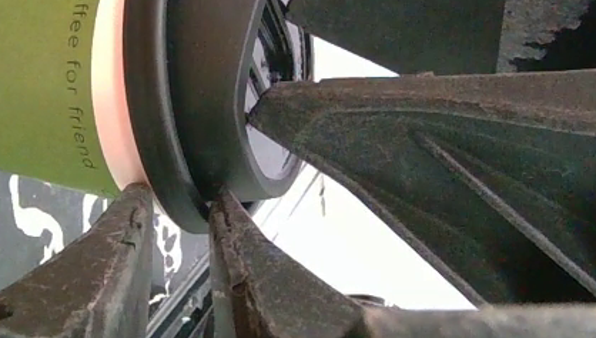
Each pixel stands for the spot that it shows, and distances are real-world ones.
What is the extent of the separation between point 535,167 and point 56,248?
0.21 m

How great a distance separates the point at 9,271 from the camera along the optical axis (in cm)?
24.1

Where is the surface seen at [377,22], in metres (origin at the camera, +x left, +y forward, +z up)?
(-0.020, 0.168, 0.039)

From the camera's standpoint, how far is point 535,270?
0.15m

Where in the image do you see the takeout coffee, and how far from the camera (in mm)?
[7,79], 138 mm

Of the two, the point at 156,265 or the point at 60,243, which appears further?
the point at 156,265

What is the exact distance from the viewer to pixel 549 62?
0.557 feet

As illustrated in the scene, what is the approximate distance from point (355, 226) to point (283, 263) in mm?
639

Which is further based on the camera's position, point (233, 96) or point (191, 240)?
point (191, 240)

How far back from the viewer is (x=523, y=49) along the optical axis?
0.550 feet

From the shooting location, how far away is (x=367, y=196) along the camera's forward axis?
5.67 inches

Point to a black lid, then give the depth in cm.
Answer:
(207, 36), 13.0 cm

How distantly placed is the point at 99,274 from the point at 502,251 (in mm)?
95

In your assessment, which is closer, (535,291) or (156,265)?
(535,291)

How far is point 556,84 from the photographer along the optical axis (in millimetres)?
117

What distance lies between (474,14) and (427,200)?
5.2 centimetres

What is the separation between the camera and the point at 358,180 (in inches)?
5.67

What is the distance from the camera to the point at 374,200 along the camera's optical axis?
144 mm

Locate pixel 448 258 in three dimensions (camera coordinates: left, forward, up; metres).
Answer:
(-0.032, 0.145, -0.019)
